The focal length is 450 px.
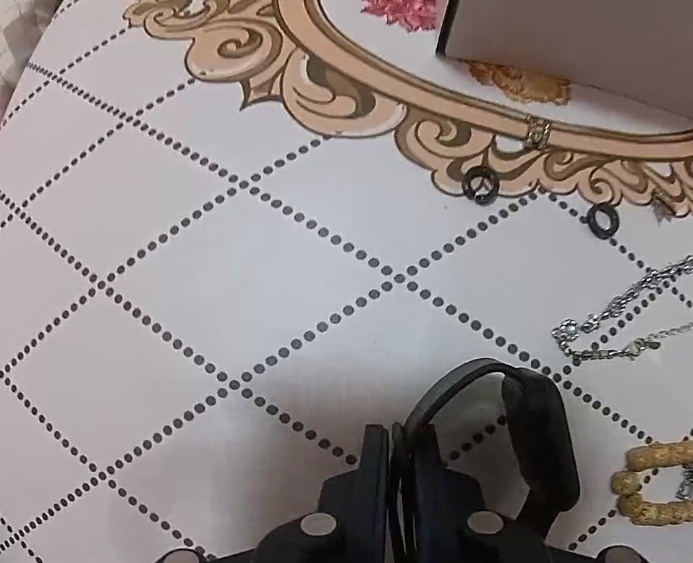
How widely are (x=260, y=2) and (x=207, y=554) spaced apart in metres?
0.216

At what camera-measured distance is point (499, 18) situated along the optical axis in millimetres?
133

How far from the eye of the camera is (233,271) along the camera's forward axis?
0.461 feet

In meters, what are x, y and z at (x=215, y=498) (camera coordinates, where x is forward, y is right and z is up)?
(0.125, -0.043, -0.068)

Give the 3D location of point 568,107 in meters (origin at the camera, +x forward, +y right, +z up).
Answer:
(0.153, 0.087, 0.072)

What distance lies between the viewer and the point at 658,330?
13.4 cm

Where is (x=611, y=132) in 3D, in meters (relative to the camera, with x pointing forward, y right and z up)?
(0.151, 0.106, 0.064)

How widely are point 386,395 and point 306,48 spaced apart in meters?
0.134

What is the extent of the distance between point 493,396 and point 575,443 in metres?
0.035

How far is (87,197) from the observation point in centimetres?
14.7

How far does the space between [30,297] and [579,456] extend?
0.208 metres

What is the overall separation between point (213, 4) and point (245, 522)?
0.679ft

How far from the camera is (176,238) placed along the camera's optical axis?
14.3 centimetres

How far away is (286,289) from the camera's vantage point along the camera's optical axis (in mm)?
139

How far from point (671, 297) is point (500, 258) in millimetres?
74

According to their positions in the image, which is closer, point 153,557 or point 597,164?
point 153,557

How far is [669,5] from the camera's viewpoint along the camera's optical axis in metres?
0.100

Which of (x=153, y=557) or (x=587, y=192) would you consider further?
(x=587, y=192)

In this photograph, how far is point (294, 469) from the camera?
0.418ft

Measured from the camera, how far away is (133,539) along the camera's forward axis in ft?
0.399
